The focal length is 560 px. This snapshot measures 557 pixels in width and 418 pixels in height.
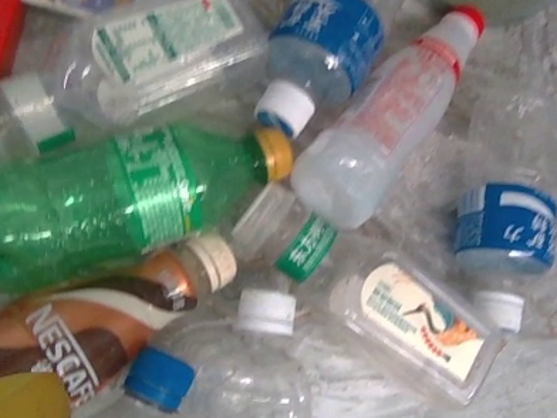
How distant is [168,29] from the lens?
29.1cm

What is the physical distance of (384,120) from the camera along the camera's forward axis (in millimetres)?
322

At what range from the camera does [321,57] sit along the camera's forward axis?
12.49 inches

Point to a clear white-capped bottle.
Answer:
(242, 398)

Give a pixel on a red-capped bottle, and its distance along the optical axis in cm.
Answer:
[384, 121], 32.1 cm

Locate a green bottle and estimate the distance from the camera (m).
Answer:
(100,199), 0.269 m

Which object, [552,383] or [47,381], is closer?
[47,381]

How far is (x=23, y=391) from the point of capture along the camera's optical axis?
0.09 m

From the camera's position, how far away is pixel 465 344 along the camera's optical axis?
303 mm

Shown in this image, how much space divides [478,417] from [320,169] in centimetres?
20.4

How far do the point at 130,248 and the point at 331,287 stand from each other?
0.11m

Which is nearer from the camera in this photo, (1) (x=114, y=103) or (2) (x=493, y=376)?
(1) (x=114, y=103)

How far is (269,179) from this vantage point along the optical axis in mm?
315

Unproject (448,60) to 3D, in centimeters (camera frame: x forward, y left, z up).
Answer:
(35.8, -11.3, 9.9)

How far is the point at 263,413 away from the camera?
32.6 cm

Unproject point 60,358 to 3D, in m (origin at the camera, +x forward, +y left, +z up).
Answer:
(0.251, 0.093, -0.064)

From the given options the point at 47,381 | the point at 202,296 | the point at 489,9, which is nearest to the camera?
the point at 47,381

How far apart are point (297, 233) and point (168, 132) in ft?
0.28

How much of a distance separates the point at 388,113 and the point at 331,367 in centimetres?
15.8

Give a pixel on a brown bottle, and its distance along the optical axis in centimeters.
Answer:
(57,341), 25.2 centimeters

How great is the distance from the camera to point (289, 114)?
1.050ft
